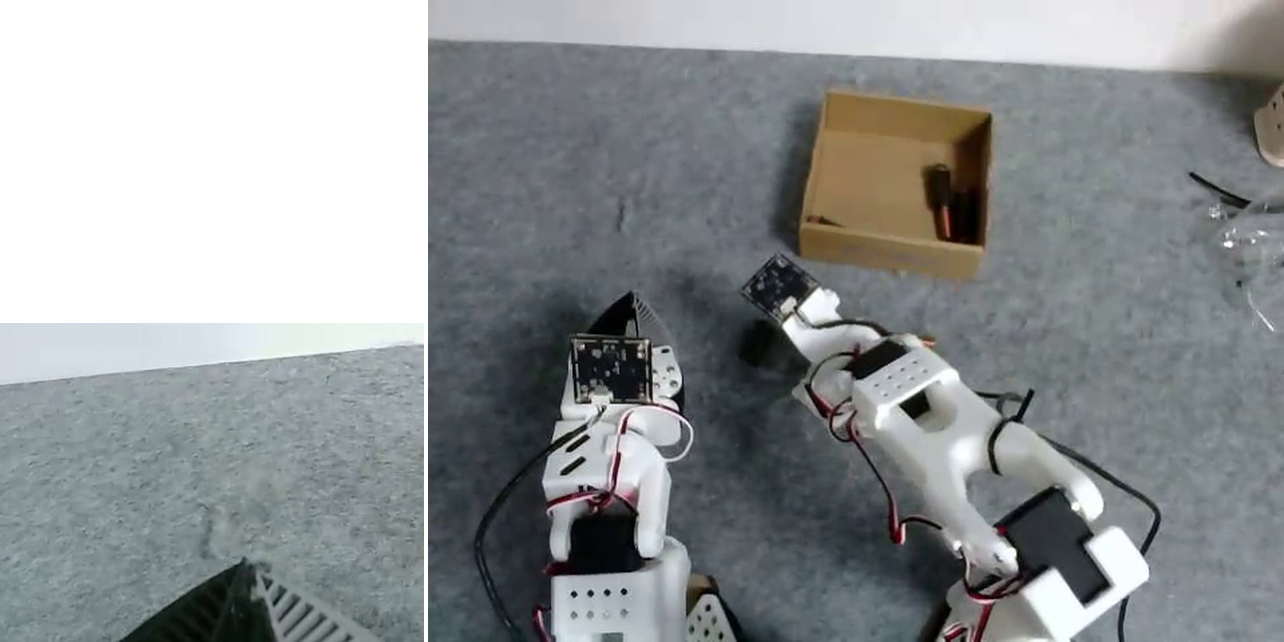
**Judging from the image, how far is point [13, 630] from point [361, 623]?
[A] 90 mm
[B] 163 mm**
B

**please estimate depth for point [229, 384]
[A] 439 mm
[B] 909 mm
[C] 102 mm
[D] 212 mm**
A

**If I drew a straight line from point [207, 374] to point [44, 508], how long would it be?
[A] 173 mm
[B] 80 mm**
A

